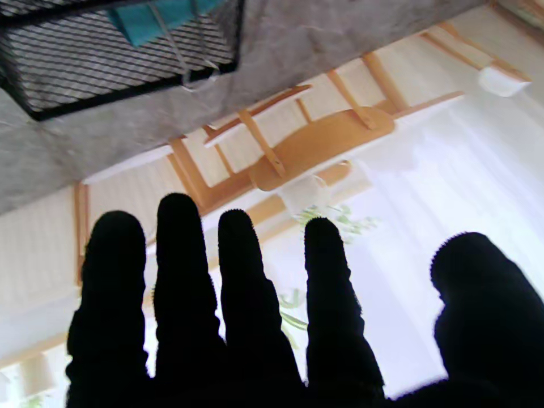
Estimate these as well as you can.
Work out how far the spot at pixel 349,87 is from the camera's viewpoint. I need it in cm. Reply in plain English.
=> Relative to the camera, the spot at pixel 349,87 sits at a depth of 39.1 cm.
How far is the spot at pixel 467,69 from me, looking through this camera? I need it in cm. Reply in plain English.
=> The spot at pixel 467,69 lies at roughly 38.5 cm from the camera.
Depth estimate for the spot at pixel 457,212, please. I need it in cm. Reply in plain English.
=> The camera sees the spot at pixel 457,212 at a depth of 30.9 cm.
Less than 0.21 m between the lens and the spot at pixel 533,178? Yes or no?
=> no
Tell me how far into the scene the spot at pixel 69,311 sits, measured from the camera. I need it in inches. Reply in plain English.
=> The z-distance from the camera to the spot at pixel 69,311 is 13.5 in.
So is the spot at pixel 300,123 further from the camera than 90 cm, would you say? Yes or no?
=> no
